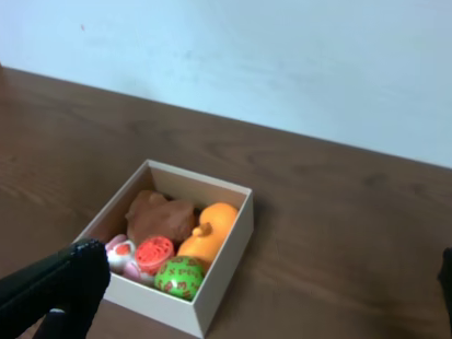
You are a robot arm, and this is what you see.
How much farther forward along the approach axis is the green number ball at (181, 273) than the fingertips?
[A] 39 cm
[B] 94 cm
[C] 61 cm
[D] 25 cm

[D]

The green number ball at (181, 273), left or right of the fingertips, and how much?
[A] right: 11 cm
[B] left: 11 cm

[B]

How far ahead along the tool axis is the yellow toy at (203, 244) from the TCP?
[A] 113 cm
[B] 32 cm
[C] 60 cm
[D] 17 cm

[B]

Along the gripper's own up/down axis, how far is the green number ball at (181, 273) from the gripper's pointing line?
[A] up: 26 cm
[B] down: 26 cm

[B]

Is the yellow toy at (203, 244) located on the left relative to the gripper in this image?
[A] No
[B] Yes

[B]

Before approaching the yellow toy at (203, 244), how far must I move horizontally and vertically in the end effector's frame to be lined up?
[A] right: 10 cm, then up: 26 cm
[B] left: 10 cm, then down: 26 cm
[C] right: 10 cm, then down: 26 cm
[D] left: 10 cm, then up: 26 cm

[B]

